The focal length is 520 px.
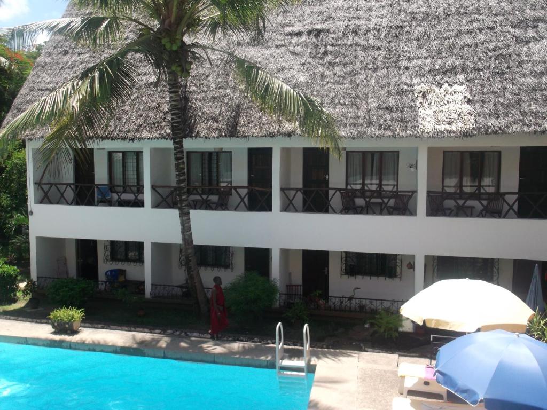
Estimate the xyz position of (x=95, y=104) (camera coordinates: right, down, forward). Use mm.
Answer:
(-3440, -1944, 10102)

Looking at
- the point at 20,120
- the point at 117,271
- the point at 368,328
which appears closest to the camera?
the point at 20,120

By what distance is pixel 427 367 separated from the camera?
8703 millimetres

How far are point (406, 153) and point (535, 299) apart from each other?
4.69 m

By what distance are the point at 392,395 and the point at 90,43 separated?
9.28 meters

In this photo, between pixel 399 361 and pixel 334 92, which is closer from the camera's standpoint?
pixel 399 361

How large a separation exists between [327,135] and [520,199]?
565 centimetres

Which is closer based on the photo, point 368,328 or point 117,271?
point 368,328

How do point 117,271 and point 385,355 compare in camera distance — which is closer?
point 385,355

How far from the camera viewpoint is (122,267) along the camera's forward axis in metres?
15.7

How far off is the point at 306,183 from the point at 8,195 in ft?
36.0

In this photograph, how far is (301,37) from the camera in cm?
1353

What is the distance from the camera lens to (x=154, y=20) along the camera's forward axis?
13.2 meters

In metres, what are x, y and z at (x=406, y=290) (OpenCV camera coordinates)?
(3.44, 2.21, 13.49)

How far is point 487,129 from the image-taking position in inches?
425

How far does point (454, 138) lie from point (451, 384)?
665 cm

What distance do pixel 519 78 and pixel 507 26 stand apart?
1805 millimetres

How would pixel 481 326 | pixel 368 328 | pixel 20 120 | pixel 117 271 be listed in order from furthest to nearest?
1. pixel 117 271
2. pixel 368 328
3. pixel 20 120
4. pixel 481 326

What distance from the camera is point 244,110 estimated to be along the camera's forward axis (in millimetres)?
12383

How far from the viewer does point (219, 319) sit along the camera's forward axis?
447 inches

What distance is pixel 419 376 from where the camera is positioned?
8305 mm

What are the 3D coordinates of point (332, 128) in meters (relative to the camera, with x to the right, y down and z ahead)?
(1.18, -1.52, 10.47)

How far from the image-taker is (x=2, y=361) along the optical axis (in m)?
10.7
